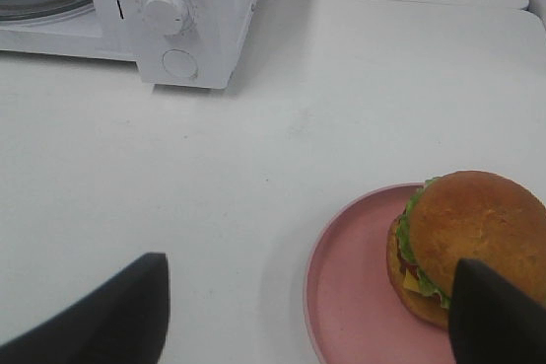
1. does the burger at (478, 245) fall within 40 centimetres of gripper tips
Yep
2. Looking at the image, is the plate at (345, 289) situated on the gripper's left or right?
right
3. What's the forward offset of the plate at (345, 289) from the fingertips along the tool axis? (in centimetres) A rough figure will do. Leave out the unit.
22
